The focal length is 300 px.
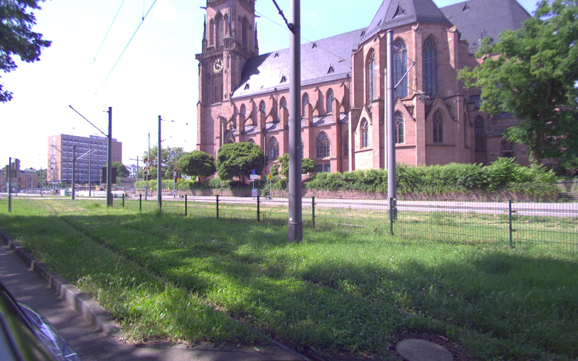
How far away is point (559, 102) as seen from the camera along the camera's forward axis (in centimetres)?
2633

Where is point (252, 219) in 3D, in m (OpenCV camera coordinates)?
(-1.48, 1.81, 13.88)

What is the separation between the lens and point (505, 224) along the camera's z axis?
11396mm

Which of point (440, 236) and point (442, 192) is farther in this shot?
point (442, 192)

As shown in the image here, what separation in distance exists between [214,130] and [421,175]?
5299 cm

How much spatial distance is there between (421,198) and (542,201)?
8626 mm

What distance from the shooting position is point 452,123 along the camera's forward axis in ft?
115

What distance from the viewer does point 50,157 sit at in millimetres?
38663

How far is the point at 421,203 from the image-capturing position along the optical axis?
85.4 ft

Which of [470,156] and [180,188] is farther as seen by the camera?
[180,188]

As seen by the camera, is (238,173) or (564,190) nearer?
(564,190)

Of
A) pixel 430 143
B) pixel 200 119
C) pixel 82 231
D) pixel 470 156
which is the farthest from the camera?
pixel 200 119

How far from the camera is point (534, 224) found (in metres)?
11.4

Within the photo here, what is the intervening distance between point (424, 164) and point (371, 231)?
93.4ft

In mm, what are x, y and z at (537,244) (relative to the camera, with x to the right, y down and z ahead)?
(5515, 1377, 6539)

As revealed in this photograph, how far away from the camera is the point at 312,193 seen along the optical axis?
3629cm

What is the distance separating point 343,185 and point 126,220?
952 inches

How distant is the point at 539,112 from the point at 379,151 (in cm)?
1497

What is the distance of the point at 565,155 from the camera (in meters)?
25.3

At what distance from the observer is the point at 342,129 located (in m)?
50.2

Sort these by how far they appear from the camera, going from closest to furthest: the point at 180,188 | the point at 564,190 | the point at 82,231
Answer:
the point at 82,231, the point at 564,190, the point at 180,188

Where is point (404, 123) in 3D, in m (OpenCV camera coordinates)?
(14.12, -6.45, 35.44)

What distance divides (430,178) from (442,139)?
10.1 m
